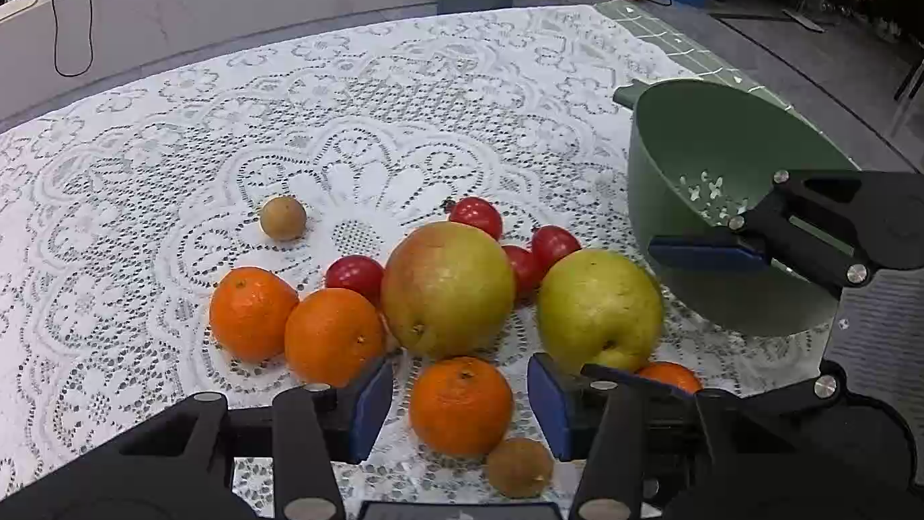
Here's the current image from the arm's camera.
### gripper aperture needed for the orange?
4.4 centimetres

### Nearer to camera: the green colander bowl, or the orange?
The orange

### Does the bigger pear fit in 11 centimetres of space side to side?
Yes

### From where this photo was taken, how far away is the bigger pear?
21.2 centimetres

